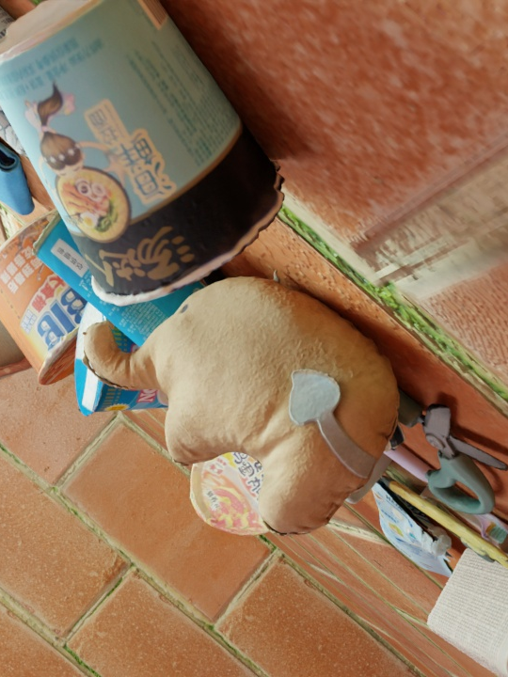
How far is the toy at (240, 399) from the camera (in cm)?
56.4
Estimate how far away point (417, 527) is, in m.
0.797
